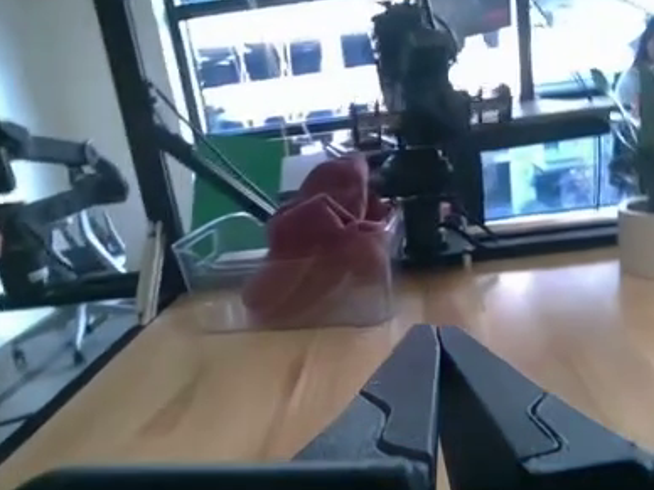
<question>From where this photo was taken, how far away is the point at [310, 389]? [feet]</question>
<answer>1.6 ft</answer>
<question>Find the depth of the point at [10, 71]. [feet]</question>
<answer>9.7 ft</answer>
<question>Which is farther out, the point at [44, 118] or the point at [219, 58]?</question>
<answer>the point at [219, 58]</answer>
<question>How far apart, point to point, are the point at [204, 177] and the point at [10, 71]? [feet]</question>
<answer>8.9 ft</answer>
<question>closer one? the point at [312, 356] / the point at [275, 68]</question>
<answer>the point at [312, 356]</answer>
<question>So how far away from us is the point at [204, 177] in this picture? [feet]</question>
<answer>2.6 ft</answer>
